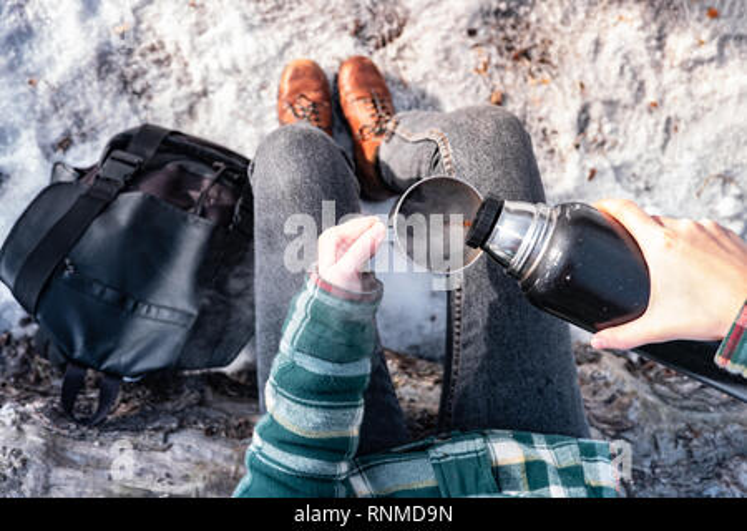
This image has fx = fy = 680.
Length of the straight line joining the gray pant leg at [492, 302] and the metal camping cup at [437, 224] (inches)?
Straight line: 6.4 inches.
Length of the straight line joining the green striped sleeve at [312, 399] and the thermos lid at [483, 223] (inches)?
Straight line: 9.3 inches.
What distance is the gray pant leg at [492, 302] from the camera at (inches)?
Close to 31.8 inches.
